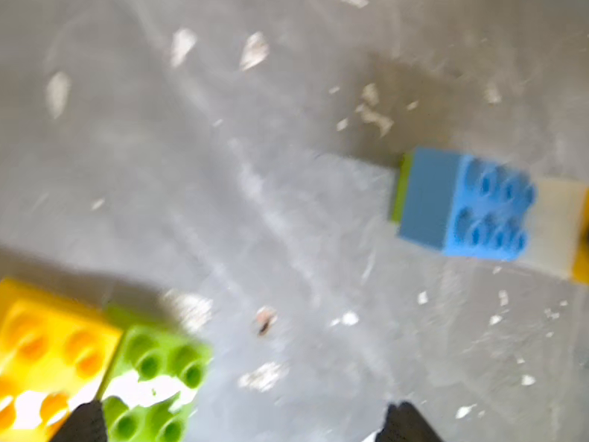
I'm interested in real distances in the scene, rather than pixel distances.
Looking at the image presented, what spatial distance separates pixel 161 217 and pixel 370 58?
0.375 feet

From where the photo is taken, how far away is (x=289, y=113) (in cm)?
19.2

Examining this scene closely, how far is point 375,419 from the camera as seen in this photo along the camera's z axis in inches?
10.39

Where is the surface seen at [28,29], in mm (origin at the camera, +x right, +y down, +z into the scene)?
(-73, -49, 124)

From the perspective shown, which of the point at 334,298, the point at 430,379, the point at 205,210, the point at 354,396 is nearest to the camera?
the point at 205,210

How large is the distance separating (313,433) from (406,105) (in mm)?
144

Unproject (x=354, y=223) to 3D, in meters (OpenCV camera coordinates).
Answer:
(0.026, 0.000, 0.229)

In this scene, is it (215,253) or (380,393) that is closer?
(215,253)

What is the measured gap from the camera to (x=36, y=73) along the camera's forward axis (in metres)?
0.128

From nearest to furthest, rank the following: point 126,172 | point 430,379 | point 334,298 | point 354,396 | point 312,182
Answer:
point 126,172, point 312,182, point 334,298, point 354,396, point 430,379

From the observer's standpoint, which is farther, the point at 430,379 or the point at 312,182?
the point at 430,379

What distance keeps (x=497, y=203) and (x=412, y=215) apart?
3.0 centimetres

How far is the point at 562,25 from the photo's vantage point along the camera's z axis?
1.085 ft

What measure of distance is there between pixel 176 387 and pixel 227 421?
51 mm

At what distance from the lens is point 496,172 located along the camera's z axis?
191 mm

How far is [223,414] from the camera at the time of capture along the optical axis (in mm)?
198

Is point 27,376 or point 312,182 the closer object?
point 27,376

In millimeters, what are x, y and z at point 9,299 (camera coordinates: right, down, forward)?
(-74, 19, 126)

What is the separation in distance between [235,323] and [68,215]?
7.7cm

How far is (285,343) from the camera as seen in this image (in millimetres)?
213

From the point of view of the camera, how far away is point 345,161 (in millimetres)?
218

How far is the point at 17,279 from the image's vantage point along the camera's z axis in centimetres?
13.8

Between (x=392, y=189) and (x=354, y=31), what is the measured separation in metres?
0.072
